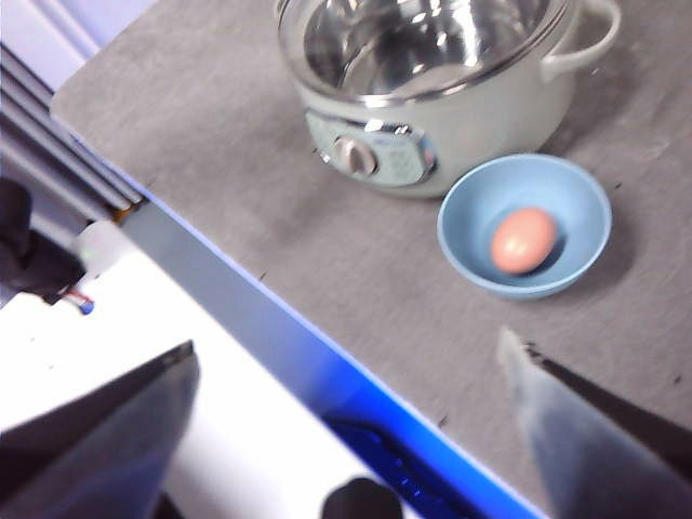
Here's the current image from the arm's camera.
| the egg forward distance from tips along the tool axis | 23.4 cm |
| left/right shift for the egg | Right 12.9 cm |
